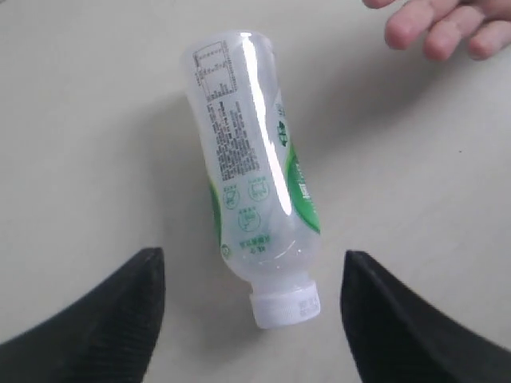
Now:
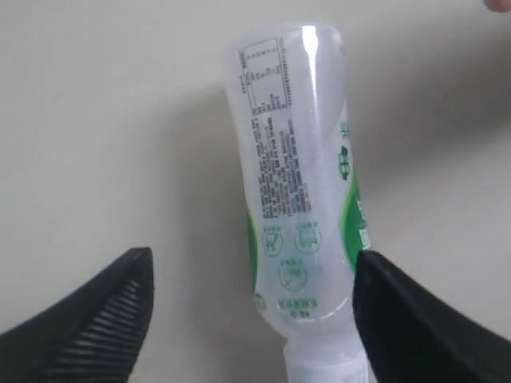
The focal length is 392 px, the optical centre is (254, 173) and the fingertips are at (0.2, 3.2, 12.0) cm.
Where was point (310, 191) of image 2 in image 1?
[257, 154]
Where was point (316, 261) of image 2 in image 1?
[267, 206]
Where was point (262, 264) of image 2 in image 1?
[224, 218]
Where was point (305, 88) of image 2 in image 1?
[246, 77]
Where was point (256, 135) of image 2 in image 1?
[212, 117]
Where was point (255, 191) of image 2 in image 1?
[214, 163]
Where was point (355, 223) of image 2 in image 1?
[295, 178]
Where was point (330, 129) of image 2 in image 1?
[268, 107]
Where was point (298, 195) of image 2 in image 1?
[248, 157]
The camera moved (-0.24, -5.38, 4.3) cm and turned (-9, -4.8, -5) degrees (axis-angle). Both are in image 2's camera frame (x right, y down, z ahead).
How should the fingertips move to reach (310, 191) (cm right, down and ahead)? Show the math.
In image 1: (257, 154)
Lens distortion: small
Without the rotation = (257, 154) rotated by (9, 4.8, 5) degrees = (295, 93)
Parallax in y = 93 − 191 = -98 px
Pixels from centre = 93 − 173 = -80 px
Depth = (focal length × move down − pixels from centre × move ahead) ÷ parallax = (392 × (-5.38) − (-80) × 4.3) ÷ (-98) = (-2108.96 − (-344)) ÷ (-98) = -1764.96 ÷ (-98) = 18.0 cm
Right of the camera = (x − centre x) × depth ÷ focal length = (310 − 254) × 18.0 ÷ 392 = 2.6 cm
Down from the camera = (y − centre y) × depth ÷ focal length = (191 − 173) × 18.0 ÷ 392 = 0.8 cm
Offset = (right, down, depth) − fingertips = (2.6, 0.8, 18.0) − (0.2, 3.2, 12.0) = (2.4, -2.4, 6.0) cm
Between the fingers? no
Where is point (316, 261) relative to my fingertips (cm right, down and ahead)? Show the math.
In image 1: (267, 206)
Lens distortion: small
Without the rotation = (267, 206) rotated by (9, 4.8, 5) degrees = (300, 147)
Parallax in y = 147 − 261 = -114 px
Pixels from centre = 147 − 173 = -26 px
Depth = (focal length × move down − pixels from centre × move ahead) ÷ parallax = (392 × (-5.38) − (-26) × 4.3) ÷ (-114) = (-2108.96 − (-111.8)) ÷ (-114) = -1997.16 ÷ (-114) = 17.5 cm
Right of the camera = (x − centre x) × depth ÷ focal length = (316 − 254) × 17.5 ÷ 392 = 2.8 cm
Down from the camera = (y − centre y) × depth ÷ focal length = (261 − 173) × 17.5 ÷ 392 = 3.9 cm
Offset = (right, down, depth) − fingertips = (2.8, 3.9, 17.5) − (0.2, 3.2, 12.0) = (2.6, 0.7, 5.5) cm
Between the fingers? no
